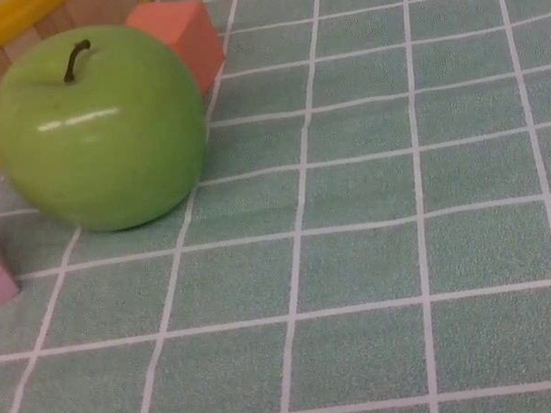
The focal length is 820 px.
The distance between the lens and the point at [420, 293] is 284 mm.
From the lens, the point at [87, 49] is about 334 mm away.
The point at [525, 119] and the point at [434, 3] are 111 mm apart.
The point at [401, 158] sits 337 mm from the camera.
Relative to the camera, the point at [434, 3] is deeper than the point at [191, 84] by 74 mm.
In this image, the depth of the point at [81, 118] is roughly 318 mm.
